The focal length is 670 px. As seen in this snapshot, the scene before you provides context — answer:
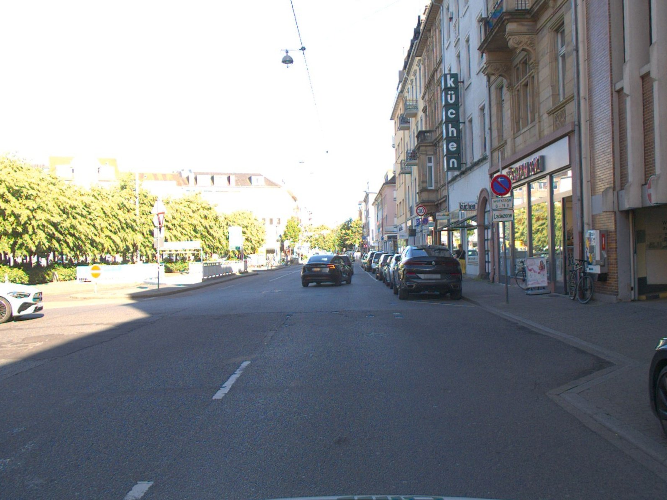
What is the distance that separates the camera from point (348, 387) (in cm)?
771

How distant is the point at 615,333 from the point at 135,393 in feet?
26.2

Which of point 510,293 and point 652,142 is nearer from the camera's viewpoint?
point 652,142

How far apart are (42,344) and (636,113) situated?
13.1 metres

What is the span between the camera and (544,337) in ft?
37.5

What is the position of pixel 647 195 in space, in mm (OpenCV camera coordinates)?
(6841, -1136, 14471)

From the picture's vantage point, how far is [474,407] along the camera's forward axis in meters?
6.70

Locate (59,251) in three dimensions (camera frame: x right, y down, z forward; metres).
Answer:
(-19.68, 0.14, 49.10)

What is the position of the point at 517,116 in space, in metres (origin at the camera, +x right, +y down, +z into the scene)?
(6.78, -4.69, 24.61)

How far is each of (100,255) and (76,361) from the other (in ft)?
156

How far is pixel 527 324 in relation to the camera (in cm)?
1386

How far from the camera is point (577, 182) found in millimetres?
18320

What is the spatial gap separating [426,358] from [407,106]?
49.7m

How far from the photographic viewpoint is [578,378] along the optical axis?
26.7 feet

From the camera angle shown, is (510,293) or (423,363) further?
(510,293)

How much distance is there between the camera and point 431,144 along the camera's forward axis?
147 feet

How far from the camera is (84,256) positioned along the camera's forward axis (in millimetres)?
53638

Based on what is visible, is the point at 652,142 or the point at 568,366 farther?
the point at 652,142

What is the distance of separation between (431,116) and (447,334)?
36.6 metres

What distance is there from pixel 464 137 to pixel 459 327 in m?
22.9

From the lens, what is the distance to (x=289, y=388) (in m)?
7.74

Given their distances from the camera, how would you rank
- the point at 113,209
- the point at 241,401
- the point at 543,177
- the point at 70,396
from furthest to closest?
the point at 113,209 > the point at 543,177 > the point at 70,396 > the point at 241,401

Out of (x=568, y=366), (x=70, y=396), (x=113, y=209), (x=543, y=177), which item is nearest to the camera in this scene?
(x=70, y=396)
